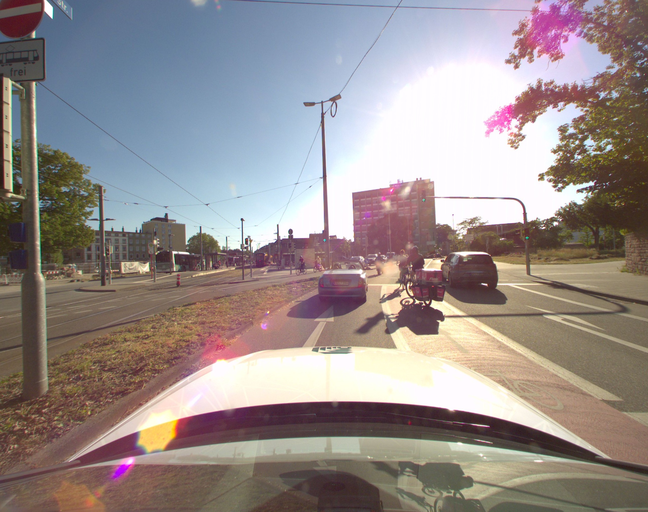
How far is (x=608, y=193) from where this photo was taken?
40.4 ft

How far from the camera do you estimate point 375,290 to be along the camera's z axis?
1084cm

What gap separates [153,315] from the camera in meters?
6.49

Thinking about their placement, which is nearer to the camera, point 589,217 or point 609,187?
point 609,187

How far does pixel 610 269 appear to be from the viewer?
635 inches

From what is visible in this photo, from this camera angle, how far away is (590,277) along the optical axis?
1299 centimetres

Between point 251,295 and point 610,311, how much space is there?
34.2 feet

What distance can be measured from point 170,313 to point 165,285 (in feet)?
43.4

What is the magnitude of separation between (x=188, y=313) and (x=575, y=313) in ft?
32.7

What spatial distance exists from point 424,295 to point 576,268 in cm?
1886

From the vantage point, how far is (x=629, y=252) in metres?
15.0

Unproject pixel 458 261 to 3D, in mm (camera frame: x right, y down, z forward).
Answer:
(5707, 290, 10675)

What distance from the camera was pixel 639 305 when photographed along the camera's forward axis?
7.00 metres

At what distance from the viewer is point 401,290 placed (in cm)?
1046

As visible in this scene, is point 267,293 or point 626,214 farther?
point 626,214

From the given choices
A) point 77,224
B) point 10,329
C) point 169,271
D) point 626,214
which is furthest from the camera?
point 77,224

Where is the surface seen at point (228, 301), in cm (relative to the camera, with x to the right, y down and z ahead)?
(-327, 152, 794)

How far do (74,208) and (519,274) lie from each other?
57281mm

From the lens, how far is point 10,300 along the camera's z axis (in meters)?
12.6

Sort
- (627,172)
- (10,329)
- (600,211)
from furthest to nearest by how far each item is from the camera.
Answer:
(600,211), (627,172), (10,329)

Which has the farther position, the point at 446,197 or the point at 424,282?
the point at 446,197

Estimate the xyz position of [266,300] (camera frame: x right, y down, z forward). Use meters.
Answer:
(-2.07, 1.50, 8.03)

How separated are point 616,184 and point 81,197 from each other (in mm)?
66142
